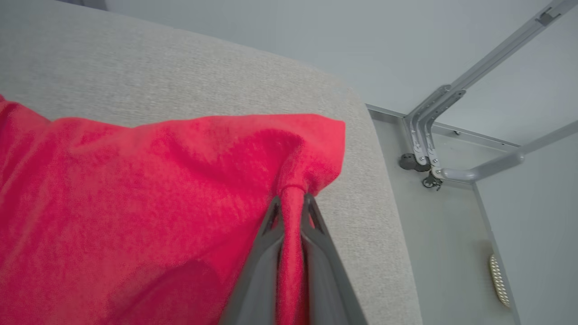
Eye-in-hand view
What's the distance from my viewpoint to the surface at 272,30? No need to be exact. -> 53 cm
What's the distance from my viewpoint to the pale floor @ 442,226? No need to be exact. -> 78 cm
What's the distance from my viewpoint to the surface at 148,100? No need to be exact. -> 18 cm
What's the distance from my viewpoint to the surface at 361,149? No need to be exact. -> 25 cm
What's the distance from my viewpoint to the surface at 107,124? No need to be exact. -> 15 cm
